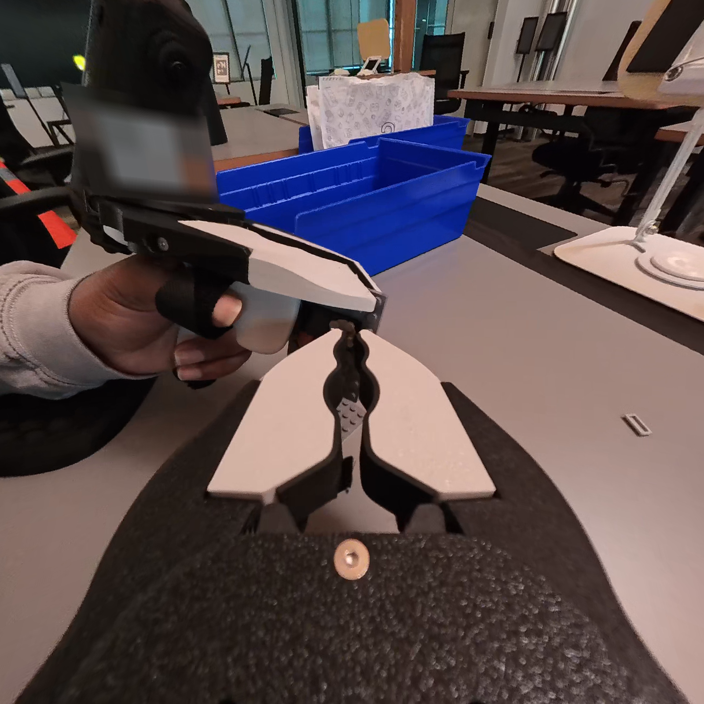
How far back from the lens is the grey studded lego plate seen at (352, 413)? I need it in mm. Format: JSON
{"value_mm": 227}
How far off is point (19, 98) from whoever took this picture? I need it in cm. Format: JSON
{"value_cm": 337.9}
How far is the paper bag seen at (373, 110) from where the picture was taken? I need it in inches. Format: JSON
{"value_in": 21.6}
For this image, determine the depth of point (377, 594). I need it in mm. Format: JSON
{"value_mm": 45}
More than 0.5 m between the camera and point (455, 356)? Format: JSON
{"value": false}
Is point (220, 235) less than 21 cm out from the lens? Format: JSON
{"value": true}
